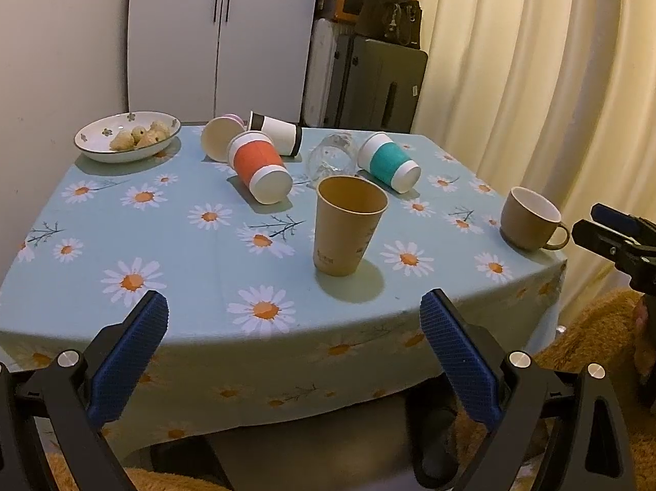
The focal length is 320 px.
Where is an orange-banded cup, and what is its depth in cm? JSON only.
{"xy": [256, 160], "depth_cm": 40.4}
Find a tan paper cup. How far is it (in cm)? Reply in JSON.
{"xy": [344, 238], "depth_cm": 29.0}
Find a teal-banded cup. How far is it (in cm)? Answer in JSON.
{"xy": [381, 156], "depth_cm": 48.8}
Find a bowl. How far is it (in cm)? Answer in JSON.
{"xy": [94, 137], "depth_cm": 50.8}
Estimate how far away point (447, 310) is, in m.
0.090
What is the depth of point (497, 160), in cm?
103.7
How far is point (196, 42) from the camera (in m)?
1.461
